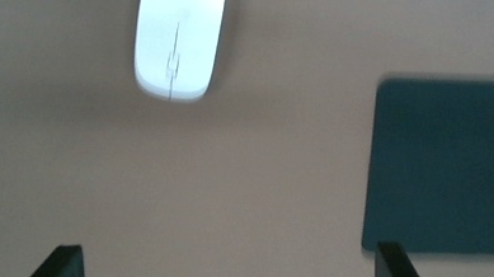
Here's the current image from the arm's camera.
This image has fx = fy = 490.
gripper to the white mouse seen at (180, 9) move?? left right up down fwd back
In millimeters, please. Roughly is fine. Reply in plain English.
48 millimetres left, 86 millimetres up and 192 millimetres forward in the hand's frame.

